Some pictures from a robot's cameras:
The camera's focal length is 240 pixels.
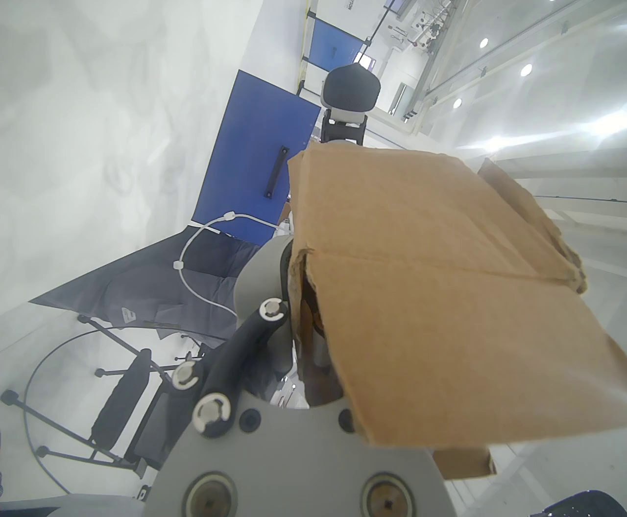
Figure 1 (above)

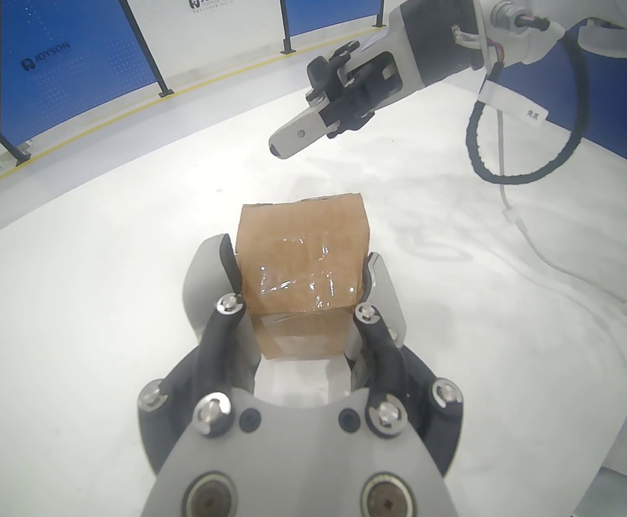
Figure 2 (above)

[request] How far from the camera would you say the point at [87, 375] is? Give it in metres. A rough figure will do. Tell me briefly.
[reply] Somewhere near 0.2 m.
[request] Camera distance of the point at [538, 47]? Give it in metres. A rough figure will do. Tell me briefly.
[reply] 0.1 m, roughly.
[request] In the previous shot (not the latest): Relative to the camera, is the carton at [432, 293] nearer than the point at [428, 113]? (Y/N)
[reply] Y.
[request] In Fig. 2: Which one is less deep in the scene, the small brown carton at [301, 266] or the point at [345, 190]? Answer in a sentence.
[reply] The small brown carton at [301, 266] is closer.
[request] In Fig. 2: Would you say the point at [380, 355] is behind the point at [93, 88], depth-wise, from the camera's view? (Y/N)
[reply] N.
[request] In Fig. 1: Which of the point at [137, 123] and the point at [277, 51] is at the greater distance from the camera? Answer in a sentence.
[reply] That's the point at [277, 51].
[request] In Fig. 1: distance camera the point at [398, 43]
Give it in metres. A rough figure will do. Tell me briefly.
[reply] 5.6 m.
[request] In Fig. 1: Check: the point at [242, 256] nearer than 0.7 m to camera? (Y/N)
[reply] N.
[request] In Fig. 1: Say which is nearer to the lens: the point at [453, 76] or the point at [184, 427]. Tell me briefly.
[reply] the point at [184, 427]
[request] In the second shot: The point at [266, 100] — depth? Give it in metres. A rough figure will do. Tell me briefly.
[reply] 2.0 m, roughly.
